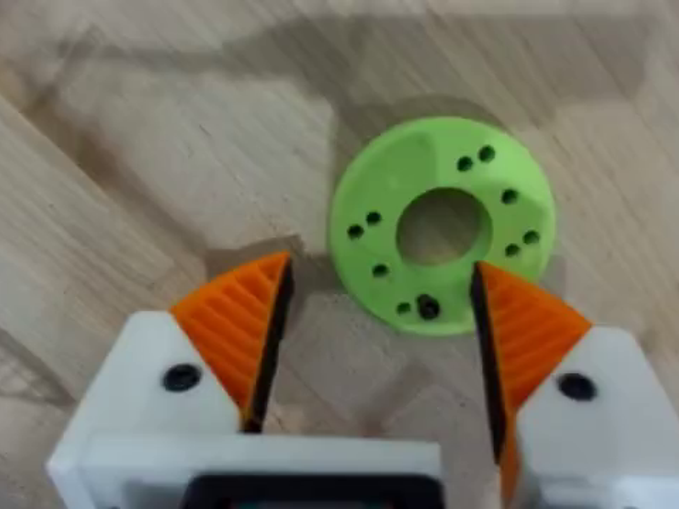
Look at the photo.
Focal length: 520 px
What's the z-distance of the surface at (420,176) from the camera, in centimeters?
Roughly 19.1 centimeters.

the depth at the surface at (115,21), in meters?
Roughly 0.194 meters.

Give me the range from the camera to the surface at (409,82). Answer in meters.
Roughly 0.201 meters.

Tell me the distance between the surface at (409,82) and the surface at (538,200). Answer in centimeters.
Roughly 6.8 centimeters.

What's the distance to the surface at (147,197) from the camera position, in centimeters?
Roughly 21.3 centimeters.

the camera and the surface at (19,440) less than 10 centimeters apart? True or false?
False.

